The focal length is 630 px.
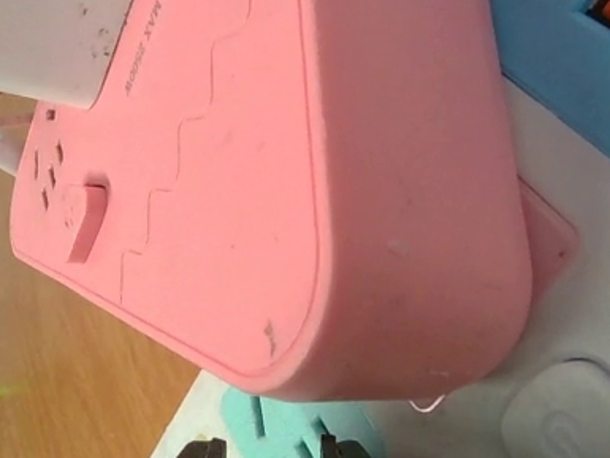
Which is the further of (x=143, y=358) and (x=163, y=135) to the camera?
(x=143, y=358)

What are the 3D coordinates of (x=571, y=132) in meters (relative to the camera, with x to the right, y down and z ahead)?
(0.031, -0.011, 0.073)

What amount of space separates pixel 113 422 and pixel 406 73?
21.3 cm

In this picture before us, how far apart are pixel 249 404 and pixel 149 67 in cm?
6.4

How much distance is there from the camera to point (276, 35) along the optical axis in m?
0.07

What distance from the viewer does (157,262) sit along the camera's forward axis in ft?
0.27

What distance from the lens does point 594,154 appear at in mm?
71

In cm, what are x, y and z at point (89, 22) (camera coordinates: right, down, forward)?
(-3.5, -3.4, 10.1)

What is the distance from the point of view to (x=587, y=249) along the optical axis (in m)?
0.07

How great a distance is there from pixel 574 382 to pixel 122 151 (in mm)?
71

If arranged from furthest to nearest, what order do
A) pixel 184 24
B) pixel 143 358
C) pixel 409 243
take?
pixel 143 358 > pixel 184 24 > pixel 409 243

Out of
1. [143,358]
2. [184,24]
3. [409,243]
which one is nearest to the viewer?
[409,243]

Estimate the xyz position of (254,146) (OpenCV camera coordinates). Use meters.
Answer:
(-0.006, -0.009, 0.068)

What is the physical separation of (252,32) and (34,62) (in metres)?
0.05

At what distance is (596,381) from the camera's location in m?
0.07

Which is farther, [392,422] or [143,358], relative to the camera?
[143,358]

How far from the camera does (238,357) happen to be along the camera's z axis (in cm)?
6.6

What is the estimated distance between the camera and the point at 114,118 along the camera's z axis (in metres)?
0.10

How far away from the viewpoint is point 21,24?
0.10m

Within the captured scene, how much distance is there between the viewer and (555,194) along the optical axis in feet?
0.24

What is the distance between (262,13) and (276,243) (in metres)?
0.03

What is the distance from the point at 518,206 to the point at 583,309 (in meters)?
0.01
